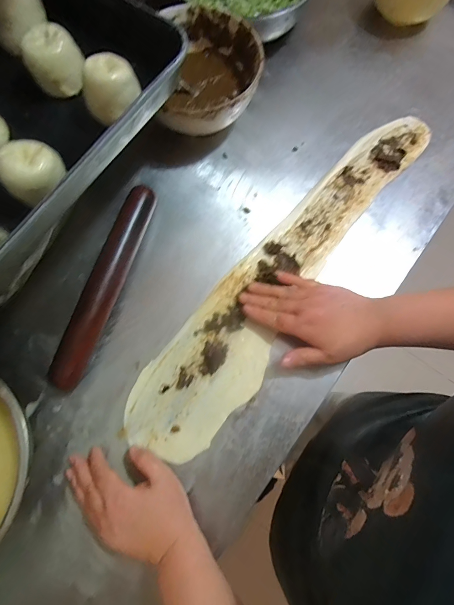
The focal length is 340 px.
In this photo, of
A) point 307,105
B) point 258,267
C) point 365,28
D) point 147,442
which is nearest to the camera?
point 147,442

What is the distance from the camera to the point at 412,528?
0.200 meters

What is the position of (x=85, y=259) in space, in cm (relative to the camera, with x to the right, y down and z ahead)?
(-19.3, -5.8, 46.1)

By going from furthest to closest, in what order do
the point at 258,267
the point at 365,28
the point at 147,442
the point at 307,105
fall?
the point at 365,28 > the point at 307,105 > the point at 258,267 > the point at 147,442

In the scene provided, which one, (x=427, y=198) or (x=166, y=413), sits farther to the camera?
(x=427, y=198)

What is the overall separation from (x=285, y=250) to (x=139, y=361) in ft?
0.787

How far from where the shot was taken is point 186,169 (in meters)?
0.497

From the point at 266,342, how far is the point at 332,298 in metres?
0.098

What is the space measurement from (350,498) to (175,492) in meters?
0.175

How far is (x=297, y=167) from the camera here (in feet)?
1.640

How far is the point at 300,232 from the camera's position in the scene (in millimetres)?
468

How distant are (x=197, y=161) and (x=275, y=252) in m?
0.186

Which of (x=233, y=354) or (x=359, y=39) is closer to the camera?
(x=233, y=354)

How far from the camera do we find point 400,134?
0.513 metres

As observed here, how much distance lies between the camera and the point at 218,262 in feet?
1.523

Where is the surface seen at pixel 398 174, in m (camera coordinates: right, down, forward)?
(0.245, -0.183, 0.485)

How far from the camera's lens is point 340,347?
0.377 meters

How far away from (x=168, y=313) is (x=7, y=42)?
371 mm

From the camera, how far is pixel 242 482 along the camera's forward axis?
38.8 centimetres

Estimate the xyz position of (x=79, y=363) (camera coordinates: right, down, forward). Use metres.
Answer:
(-0.185, 0.077, 0.426)

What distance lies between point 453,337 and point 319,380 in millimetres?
149

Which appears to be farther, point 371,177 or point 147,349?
point 371,177

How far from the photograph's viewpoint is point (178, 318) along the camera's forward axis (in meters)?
0.443
